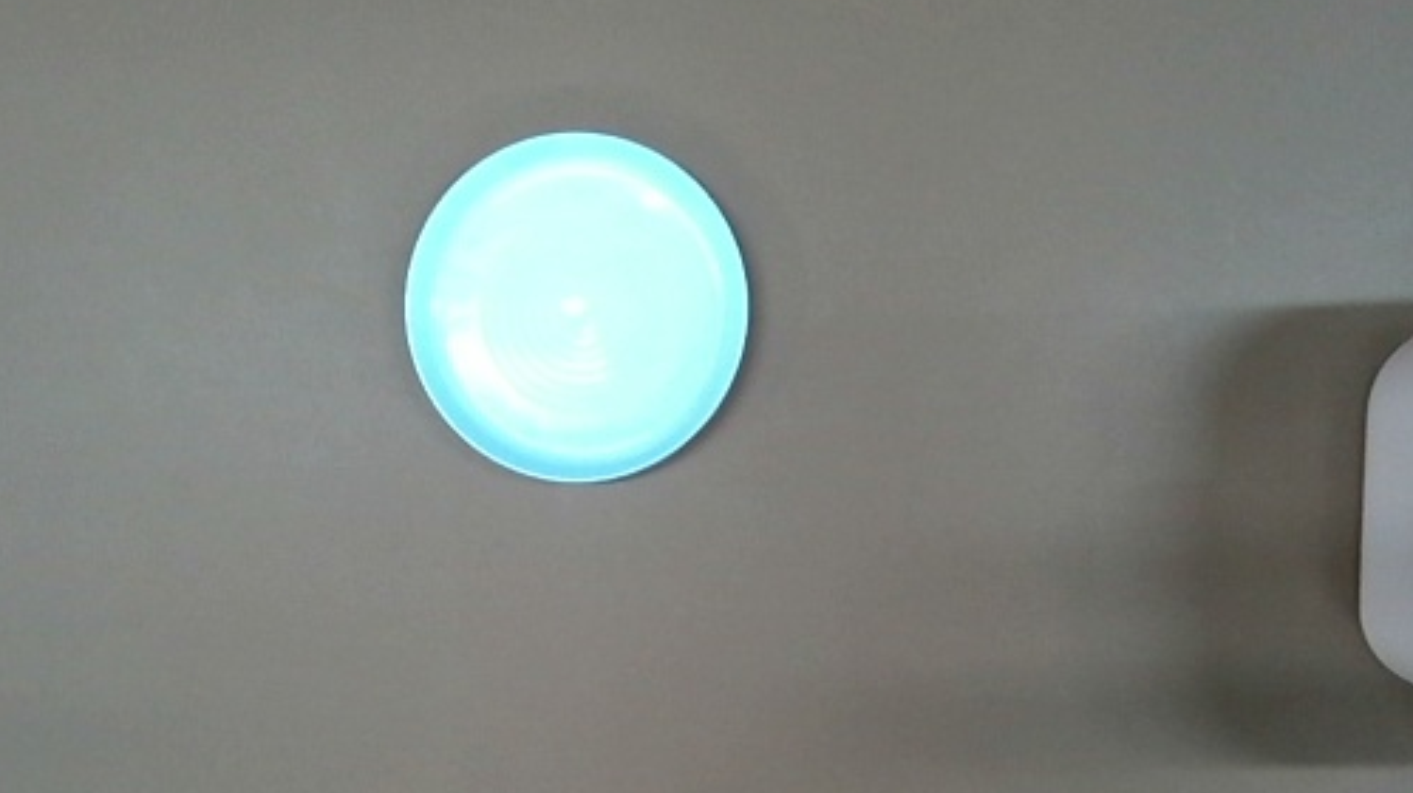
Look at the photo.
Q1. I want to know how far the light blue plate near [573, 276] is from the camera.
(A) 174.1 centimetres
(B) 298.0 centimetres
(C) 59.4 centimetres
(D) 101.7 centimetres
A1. C

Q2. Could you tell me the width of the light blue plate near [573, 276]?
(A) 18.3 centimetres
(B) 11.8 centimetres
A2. A

